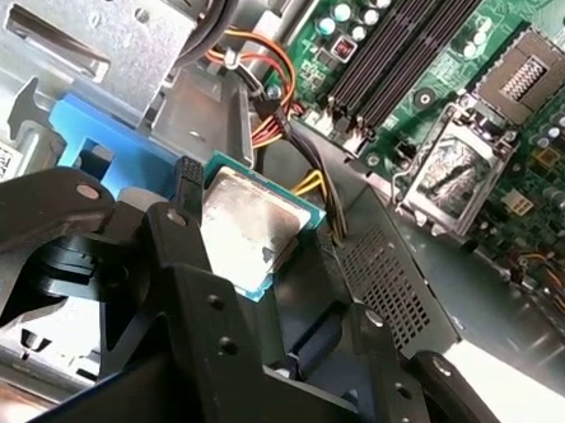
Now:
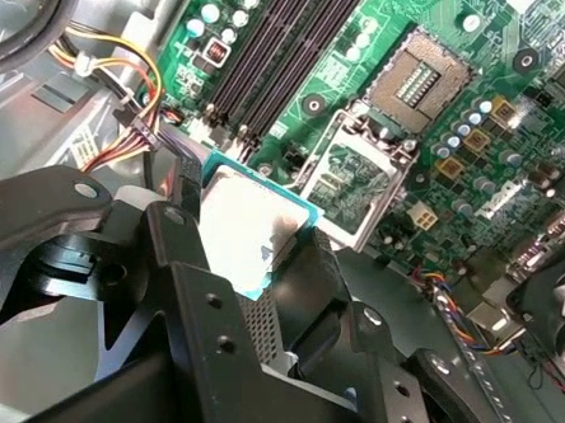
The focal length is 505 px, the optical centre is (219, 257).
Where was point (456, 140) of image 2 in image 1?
[556, 131]
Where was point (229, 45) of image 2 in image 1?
[357, 42]
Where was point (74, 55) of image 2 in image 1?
[219, 50]
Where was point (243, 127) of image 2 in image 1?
[360, 119]
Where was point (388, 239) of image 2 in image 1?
[484, 224]
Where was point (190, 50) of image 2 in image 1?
[316, 46]
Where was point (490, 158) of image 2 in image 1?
out of view
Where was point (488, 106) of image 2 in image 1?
out of view
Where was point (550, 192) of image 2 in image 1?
out of view
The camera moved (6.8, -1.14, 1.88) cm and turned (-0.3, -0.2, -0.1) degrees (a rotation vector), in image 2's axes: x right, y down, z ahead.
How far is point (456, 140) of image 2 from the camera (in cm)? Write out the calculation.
Match in image 1: (556, 131)
Lens distortion: small
Without the rotation = (556, 131) rotated by (0.3, 0.2, 0.1) degrees = (559, 128)
Disparity in x = 559 - 456 = 103 px
Pixels from centre = 559 - 219 = 340 px
Depth = (focal length * move right - pixels from centre * move ahead) / disparity = (505 * 6.8 - 340 * 1.88) / 103 = (3434 - 639.2) / 103 = 2794.8 / 103 = 27.1 cm
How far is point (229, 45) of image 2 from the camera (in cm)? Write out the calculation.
Match in image 1: (357, 42)
Lens distortion: small
Without the rotation = (357, 42) rotated by (0.3, 0.2, 0.1) degrees = (360, 39)
Disparity in x = 360 - 229 = 131 px
Pixels from centre = 360 - 219 = 141 px
Depth = (focal length * move right - pixels from centre * move ahead) / disparity = (505 * 6.8 - 141 * 1.88) / 131 = (3434 - 265.08) / 131 = 3168.92 / 131 = 24.2 cm
